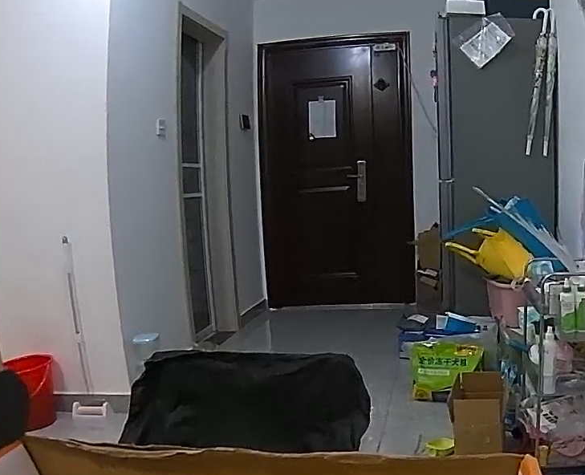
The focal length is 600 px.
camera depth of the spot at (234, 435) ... 3.6 ft
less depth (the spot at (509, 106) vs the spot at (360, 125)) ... the spot at (509, 106)
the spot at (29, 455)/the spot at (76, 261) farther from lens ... the spot at (76, 261)
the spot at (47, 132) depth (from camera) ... 8.6 ft
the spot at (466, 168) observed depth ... 8.8 ft
